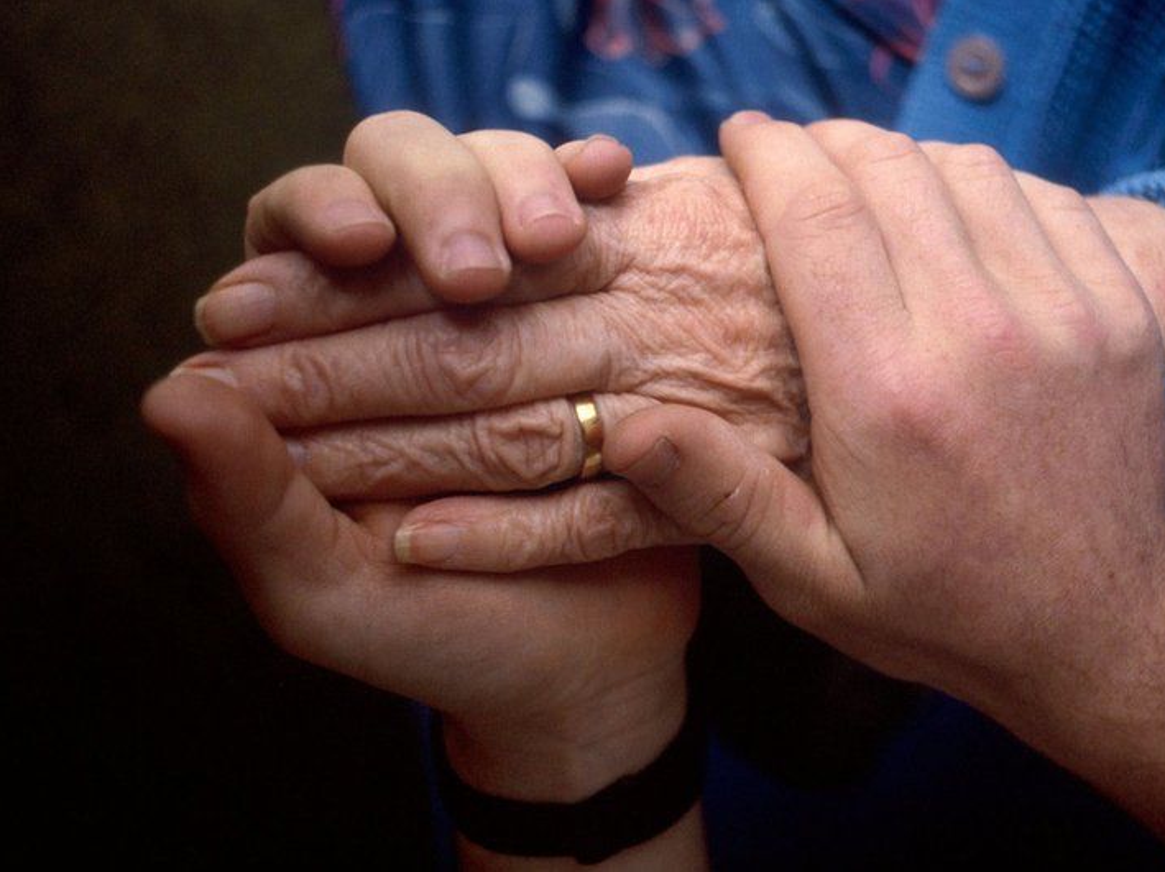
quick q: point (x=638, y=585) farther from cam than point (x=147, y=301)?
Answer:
Nope.
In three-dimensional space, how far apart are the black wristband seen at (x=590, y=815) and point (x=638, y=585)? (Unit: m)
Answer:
0.056 metres.
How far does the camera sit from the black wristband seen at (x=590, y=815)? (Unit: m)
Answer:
0.229 metres.
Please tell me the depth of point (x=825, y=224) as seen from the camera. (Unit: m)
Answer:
0.189 metres.
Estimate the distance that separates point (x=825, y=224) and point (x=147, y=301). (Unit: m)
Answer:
0.204 metres.
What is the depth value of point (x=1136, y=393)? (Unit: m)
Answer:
0.193 metres.
